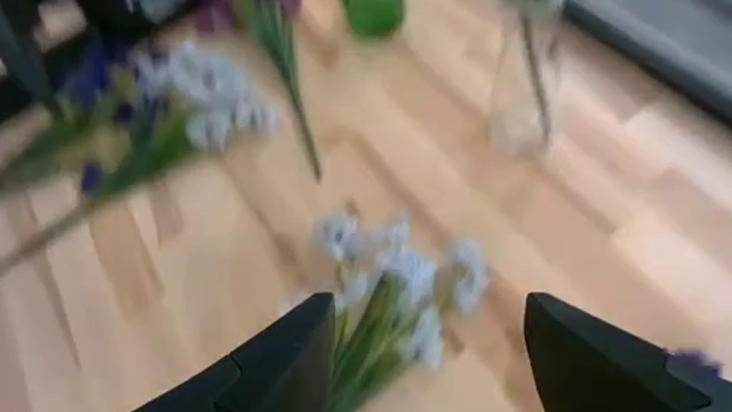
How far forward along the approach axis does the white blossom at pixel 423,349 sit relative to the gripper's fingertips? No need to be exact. 0.20 metres
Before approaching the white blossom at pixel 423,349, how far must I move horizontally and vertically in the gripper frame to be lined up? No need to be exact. right 0.01 metres / down 0.14 metres
